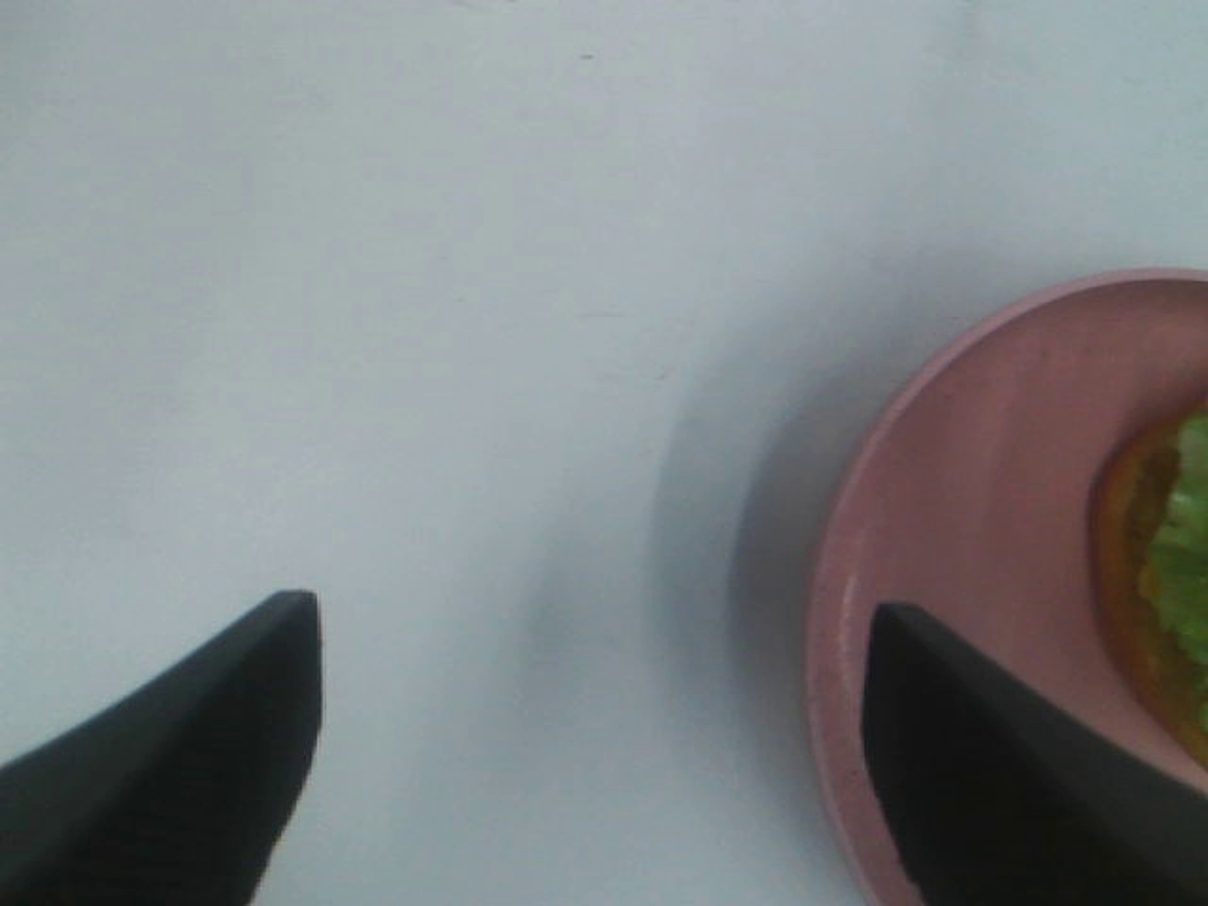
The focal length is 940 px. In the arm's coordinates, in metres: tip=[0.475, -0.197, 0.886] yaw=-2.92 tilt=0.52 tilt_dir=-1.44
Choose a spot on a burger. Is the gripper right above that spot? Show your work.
Burger: pixel (1169, 567)
Going straight down, the gripper lands at: (567, 613)
Offset right in the image ≈ 0.139 m
Offset up in the image ≈ 0.013 m
Image right, in the arm's axes = (cos(yaw), sin(yaw)) = (cos(-2.92), sin(-2.92)) = (-0.976, -0.220)
Image up, in the arm's axes = (-sin(yaw), cos(yaw)) = (0.220, -0.976)
Move = offset right × image right + offset up × image up = 0.139 × (-0.976, -0.220) + 0.013 × (0.220, -0.976) = (-0.133, -0.043) m
Goal = tip + move = (0.475, -0.197) + (-0.133, -0.043) = (0.342, -0.240) m
Length of the move = √((-0.133)² + (-0.043)²) = 0.140 m
Lined up (within 0.02 m)? 0.140 ≥ 0.02, so no
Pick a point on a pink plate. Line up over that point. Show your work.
Pink plate: pixel (965, 491)
Going straight down, the gripper lands at: (567, 613)
Offset right in the image ≈ 0.108 m
Offset up in the image ≈ 0.032 m
Image right, in the arm's axes = (cos(yaw), sin(yaw)) = (cos(-2.92), sin(-2.92)) = (-0.976, -0.220)
Image up, in the arm's axes = (-sin(yaw), cos(yaw)) = (0.220, -0.976)
Move = offset right × image right + offset up × image up = 0.108 × (-0.976, -0.220) + 0.032 × (0.220, -0.976) = (-0.098, -0.055) m
Goal = tip + move = (0.475, -0.197) + (-0.098, -0.055) = (0.377, -0.252) m
Length of the move = √((-0.098)² + (-0.055)²) = 0.112 m
Already lined up (within 0.02 m)? 0.112 ≥ 0.02, so no
